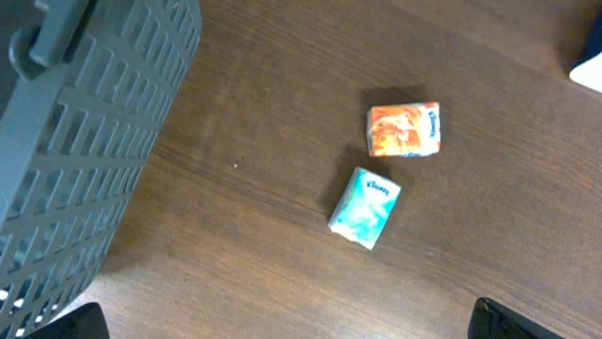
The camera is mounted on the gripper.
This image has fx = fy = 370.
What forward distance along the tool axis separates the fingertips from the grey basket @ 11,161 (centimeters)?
Approx. 8.7 centimeters
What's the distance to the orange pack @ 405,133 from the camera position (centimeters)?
Approx. 39.5 centimeters
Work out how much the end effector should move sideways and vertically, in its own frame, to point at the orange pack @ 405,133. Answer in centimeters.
Right 12.2 centimeters, then down 4.5 centimeters
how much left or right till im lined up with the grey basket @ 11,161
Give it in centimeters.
Left 12.9 centimeters
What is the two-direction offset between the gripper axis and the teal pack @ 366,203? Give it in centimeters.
Right 8.0 centimeters, then down 11.2 centimeters
